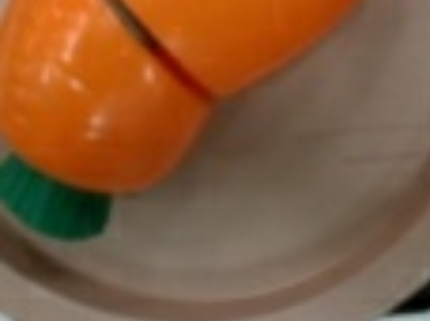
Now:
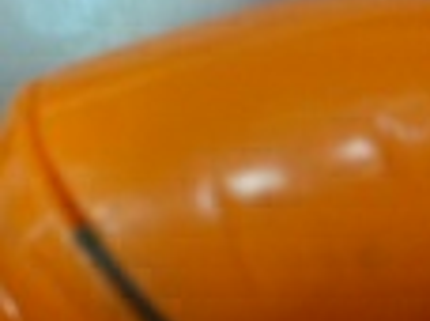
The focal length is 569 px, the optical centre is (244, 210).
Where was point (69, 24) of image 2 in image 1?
out of view
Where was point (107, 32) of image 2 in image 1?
out of view
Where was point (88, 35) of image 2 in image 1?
out of view
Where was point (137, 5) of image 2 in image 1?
out of view
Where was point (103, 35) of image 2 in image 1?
out of view
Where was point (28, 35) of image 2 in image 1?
out of view
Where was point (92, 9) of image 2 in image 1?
out of view
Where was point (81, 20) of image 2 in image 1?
out of view
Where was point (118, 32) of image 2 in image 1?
out of view
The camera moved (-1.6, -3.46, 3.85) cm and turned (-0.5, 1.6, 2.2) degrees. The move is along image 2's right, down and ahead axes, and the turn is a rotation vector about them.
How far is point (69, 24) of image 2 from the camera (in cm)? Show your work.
Same point in image 1: out of view, so can't triangulate
Depth ≈ 7.1 cm
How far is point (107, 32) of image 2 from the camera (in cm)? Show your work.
Same point in image 1: out of view, so can't triangulate
Depth ≈ 7.1 cm
